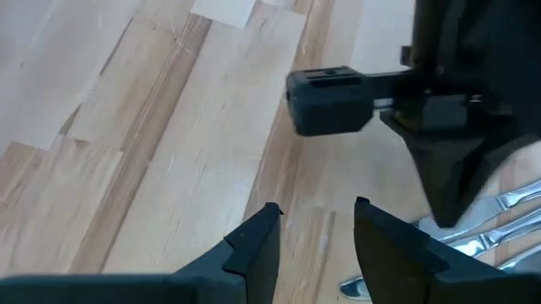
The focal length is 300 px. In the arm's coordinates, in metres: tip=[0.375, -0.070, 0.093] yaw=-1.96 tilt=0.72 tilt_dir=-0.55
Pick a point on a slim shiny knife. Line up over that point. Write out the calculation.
Slim shiny knife: pixel (535, 260)
Going straight down, the gripper lands at: (290, 244)
Offset right in the image ≈ 0.184 m
Offset up in the image ≈ -0.010 m
Image right, in the arm's axes = (cos(yaw), sin(yaw)) = (cos(-1.96), sin(-1.96)) = (-0.379, -0.925)
Image up, in the arm's axes = (-sin(yaw), cos(yaw)) = (0.925, -0.379)
Move = offset right × image right + offset up × image up = 0.184 × (-0.379, -0.925) + (-0.010) × (0.925, -0.379) = (-0.079, -0.166) m
New position = tip + move = (0.375, -0.070) + (-0.079, -0.166) = (0.296, -0.236) m
Distance to move = √((-0.079)² + (-0.166)²) = 0.184 m
Lined up already (within 0.02 m)? 0.184 ≥ 0.02, so no
